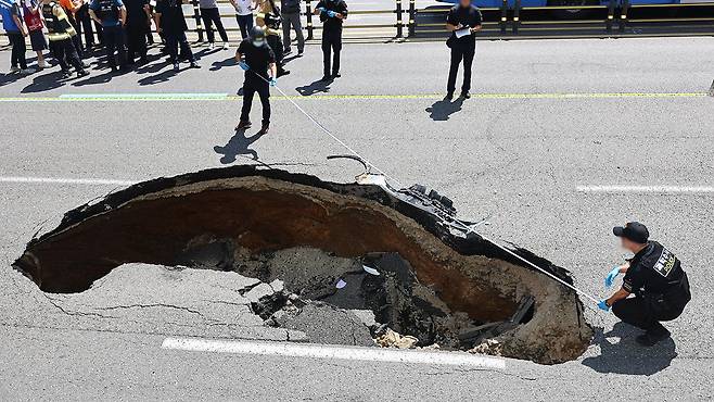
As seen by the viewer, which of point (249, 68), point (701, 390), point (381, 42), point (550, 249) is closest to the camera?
point (701, 390)

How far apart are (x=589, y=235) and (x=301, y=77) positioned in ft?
25.4

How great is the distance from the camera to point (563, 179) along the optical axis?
7.93m

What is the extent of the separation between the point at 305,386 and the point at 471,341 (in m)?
2.19

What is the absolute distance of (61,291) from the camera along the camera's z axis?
7121mm

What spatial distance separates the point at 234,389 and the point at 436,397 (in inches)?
63.6

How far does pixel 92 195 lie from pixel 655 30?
14559mm

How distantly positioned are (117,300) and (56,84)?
28.9ft

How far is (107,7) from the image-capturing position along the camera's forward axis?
12672 millimetres

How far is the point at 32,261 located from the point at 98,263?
932 millimetres

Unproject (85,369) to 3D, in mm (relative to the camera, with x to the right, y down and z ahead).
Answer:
(-2287, 1419, 4977)

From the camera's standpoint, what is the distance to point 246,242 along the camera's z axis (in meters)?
8.19

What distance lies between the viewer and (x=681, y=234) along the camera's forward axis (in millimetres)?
6602

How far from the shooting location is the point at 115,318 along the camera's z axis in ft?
18.2

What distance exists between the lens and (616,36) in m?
15.2

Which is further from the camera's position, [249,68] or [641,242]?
[249,68]

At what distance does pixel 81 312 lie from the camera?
562cm

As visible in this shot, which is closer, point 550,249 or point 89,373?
point 89,373

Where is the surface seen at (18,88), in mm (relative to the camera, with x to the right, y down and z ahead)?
(-7227, -2401, 12648)

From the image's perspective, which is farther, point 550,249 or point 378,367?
point 550,249

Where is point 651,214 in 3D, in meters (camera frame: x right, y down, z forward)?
(3.49, 0.16, 7.00)

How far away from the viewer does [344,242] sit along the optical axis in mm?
7719

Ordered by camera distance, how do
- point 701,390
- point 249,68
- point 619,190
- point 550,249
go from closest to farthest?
1. point 701,390
2. point 550,249
3. point 619,190
4. point 249,68
